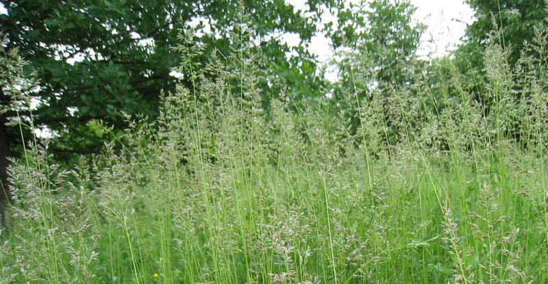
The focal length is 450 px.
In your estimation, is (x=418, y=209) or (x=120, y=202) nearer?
(x=120, y=202)

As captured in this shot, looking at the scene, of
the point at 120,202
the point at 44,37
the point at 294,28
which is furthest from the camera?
the point at 294,28

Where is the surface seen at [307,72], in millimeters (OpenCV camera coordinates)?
(390, -804, 5180)

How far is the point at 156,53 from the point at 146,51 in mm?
158

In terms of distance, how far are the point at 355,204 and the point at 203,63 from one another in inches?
147

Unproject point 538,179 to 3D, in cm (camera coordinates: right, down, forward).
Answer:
(202, 29, 345)

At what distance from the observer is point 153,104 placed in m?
5.83

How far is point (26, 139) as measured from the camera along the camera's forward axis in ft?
20.3

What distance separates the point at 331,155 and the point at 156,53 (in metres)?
3.95

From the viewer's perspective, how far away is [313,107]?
457 cm

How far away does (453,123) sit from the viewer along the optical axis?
9.25 feet

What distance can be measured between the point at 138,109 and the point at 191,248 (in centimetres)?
327

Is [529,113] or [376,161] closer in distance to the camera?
[376,161]

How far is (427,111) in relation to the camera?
2.79 metres

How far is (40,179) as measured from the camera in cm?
192

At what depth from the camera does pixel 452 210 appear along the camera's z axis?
277 centimetres

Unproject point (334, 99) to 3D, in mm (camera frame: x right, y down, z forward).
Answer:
(669, -469, 4965)

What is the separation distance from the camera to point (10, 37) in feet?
16.4

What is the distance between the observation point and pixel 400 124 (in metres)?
2.68

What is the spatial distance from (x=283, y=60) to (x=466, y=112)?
279cm

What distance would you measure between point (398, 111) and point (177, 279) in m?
1.72

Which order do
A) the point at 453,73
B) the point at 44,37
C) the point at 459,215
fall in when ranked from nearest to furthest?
the point at 459,215 < the point at 453,73 < the point at 44,37

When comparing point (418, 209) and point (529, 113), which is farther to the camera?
point (529, 113)
